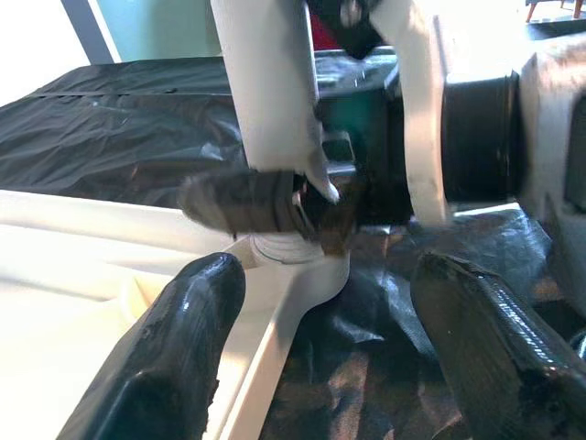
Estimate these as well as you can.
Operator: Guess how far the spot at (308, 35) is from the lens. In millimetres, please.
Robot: 142
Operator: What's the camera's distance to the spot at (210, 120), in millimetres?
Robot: 354
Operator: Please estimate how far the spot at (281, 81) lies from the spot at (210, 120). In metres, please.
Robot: 0.229
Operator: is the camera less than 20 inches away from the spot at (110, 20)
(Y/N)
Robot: N
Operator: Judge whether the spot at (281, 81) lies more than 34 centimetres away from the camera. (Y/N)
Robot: N
